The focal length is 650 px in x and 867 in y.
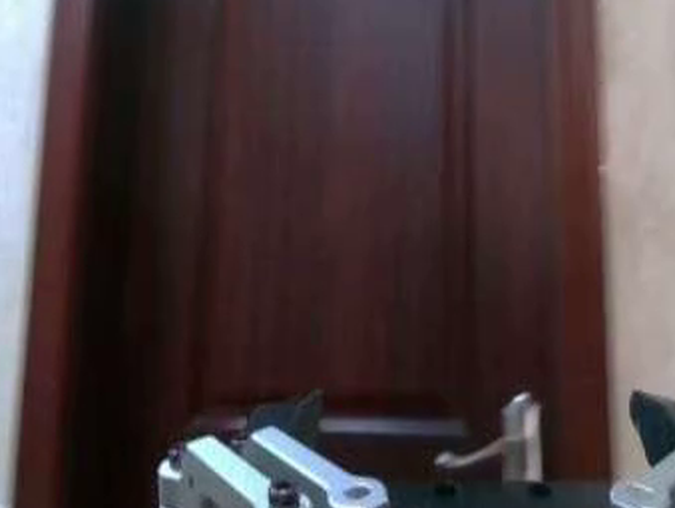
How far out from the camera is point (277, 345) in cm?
100.1

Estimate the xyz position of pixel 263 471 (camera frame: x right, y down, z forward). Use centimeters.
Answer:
(-1.6, 3.8, 16.0)

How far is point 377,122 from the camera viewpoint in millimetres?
971

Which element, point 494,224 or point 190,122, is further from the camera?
point 190,122

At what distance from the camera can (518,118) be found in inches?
34.58

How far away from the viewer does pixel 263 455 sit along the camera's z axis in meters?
0.16

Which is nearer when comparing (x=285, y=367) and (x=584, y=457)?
(x=584, y=457)

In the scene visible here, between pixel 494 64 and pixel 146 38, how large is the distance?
594 millimetres

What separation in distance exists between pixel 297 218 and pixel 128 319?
0.30 m

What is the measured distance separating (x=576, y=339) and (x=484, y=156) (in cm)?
25.9

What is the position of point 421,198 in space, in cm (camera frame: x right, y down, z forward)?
(12.2, -6.1, 93.3)

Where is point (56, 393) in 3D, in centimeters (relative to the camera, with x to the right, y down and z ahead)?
(-38.7, 14.4, 100.0)

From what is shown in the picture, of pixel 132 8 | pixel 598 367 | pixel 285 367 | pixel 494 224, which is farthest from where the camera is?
pixel 132 8

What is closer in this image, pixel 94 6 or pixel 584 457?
pixel 584 457

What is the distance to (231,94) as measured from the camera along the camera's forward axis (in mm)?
1075

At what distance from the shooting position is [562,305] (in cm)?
73.2

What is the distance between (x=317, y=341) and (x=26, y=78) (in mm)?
587

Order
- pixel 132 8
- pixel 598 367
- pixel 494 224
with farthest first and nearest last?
pixel 132 8 > pixel 494 224 > pixel 598 367

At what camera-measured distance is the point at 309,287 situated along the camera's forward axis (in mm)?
990

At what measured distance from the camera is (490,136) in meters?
0.90

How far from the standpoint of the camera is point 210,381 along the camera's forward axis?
103.8cm

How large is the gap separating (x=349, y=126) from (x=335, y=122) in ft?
0.08

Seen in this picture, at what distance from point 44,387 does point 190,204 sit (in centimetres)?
27.8
